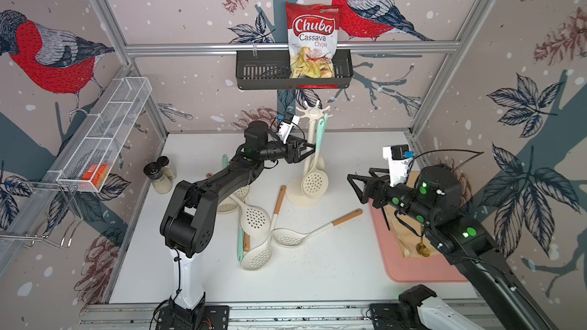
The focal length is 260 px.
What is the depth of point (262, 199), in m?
0.996
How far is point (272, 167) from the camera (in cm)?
80.5
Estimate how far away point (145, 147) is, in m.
1.127
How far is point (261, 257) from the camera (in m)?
0.851
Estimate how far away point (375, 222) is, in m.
0.928
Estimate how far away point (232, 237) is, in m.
0.910
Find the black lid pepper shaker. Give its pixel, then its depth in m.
(153, 170), 0.954 m
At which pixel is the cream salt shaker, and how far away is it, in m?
(163, 160), 1.002 m
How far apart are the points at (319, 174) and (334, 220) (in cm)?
18.8
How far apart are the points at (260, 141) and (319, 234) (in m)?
0.408
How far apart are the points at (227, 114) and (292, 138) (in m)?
0.509
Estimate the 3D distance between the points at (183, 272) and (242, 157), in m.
0.321
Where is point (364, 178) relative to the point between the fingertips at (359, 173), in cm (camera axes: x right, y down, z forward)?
-1.4, 0.5, -8.2
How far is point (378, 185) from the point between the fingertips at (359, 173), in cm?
10.3
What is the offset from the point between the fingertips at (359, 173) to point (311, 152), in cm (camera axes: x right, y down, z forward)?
-10.9, -5.6, 11.6
